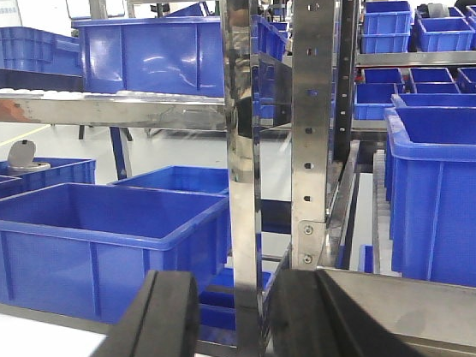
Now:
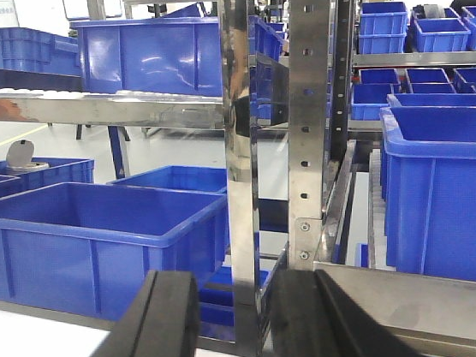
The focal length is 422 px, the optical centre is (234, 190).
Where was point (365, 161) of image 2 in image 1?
[369, 162]
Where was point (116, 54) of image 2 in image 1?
[118, 53]
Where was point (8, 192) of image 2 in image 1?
[9, 192]
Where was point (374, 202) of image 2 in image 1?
[379, 204]
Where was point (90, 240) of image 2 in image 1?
[90, 242]
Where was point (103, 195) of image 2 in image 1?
[104, 196]
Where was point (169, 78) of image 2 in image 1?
[170, 78]
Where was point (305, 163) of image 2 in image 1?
[308, 165]
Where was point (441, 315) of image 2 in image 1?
[448, 322]
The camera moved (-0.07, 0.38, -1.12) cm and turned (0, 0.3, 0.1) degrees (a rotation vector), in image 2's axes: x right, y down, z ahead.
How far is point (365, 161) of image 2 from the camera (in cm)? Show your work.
Same point in image 1: (369, 162)
Lens distortion: small
Corrected for the turn = (369, 162) rotated by (0, -0.3, -0.1) degrees = (367, 162)
Disparity in x = 367 - 365 = 2 px, too small to triangulate
Estimated depth ≈ 132.2 cm
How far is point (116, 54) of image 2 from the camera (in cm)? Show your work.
Same point in image 1: (118, 53)
Lens distortion: small
Corrected for the turn = (118, 53) rotated by (0, -0.3, -0.1) degrees = (115, 53)
Disparity in x = 115 - 116 = -1 px, too small to triangulate
Estimated depth ≈ 101.0 cm
